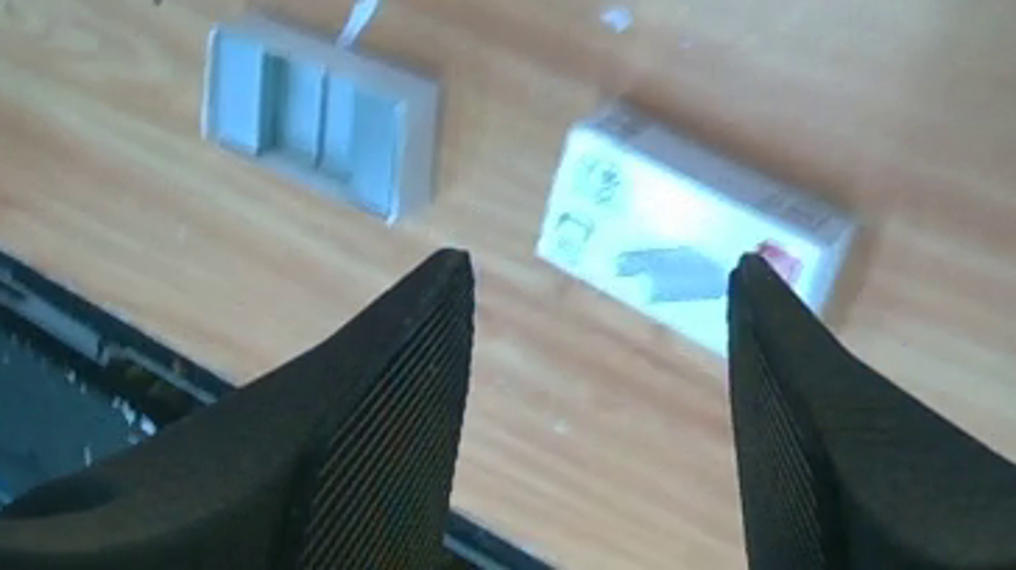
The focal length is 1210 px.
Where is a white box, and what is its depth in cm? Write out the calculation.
Location: (660, 213)
Endpoints: (651, 316), (727, 160)
Span in the image = √((727 - 651)² + (316 - 160)²) = 174 px
Physical span ≈ 3.3 cm
Distance = focal length · physical span / span in the image = 1210 · 3.3 / 174 = 22.9 cm
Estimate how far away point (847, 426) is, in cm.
8.9
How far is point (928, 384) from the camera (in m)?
0.226
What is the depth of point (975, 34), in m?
0.202
